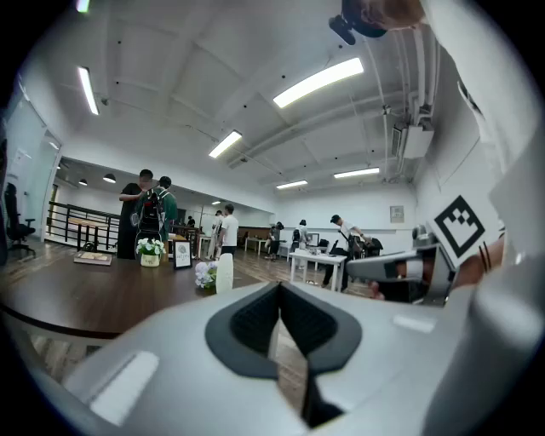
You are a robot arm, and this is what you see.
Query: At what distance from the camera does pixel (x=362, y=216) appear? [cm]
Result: 394.8 cm.
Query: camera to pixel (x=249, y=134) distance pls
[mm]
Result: 3056 mm.
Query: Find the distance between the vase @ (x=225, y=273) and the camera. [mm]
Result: 513 mm.
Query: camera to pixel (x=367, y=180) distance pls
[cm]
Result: 387.3 cm.
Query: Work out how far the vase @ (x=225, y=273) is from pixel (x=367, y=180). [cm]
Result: 507.4 cm.
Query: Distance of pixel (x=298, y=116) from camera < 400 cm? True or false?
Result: True.
